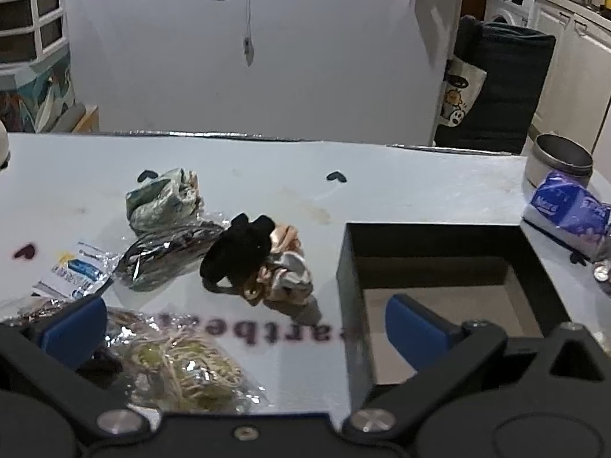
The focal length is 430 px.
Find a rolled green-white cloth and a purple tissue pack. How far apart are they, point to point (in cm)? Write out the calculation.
Rolled green-white cloth: at (163, 199), depth ≈ 46.8 cm
Purple tissue pack: at (568, 215), depth ≈ 44.8 cm
Difference across the image ≈ 51.0 cm
Depth difference = 46.8 − 44.8 = 2.0 cm
Distance = √(difference across the image² + depth difference²) = √(51.0² + 2.0²) = 51.0 cm
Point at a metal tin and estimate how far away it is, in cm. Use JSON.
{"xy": [559, 160], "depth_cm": 51.6}
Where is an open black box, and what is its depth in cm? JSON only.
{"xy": [443, 288], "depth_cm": 41.6}
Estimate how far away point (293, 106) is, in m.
1.279
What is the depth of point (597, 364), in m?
0.059
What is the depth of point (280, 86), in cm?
124.9
